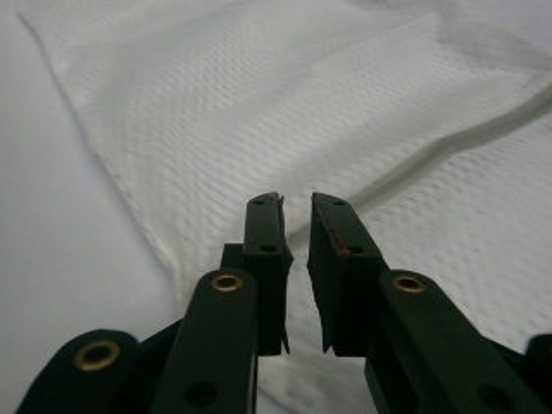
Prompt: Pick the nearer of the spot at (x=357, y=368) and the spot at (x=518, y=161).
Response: The spot at (x=357, y=368)

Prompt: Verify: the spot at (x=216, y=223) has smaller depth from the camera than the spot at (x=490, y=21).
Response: Yes

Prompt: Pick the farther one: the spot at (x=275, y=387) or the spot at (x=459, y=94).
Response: The spot at (x=459, y=94)

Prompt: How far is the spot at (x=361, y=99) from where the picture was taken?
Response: About 23.3 cm

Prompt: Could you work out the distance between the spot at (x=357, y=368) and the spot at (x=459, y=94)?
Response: About 18.9 cm

